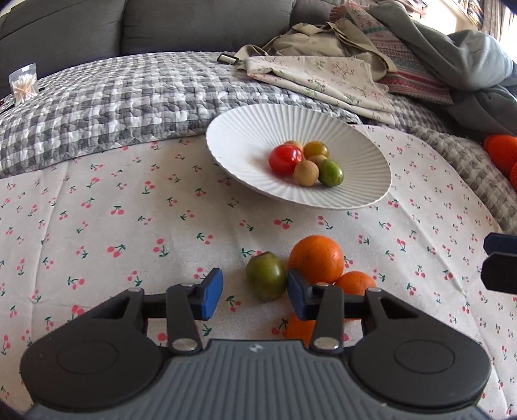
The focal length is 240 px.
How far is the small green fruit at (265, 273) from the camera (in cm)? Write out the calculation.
True size ≈ 3.5 cm
Edge pixels: (265, 252), (267, 301)
Size in the image = √((267 - 265)² + (301 - 252)²) = 49 px
Distance = focal length · true size / size in the image = 240 · 3.5 / 49 = 17.1 cm
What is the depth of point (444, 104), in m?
0.467
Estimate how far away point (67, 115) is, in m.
0.241
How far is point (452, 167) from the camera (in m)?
0.326
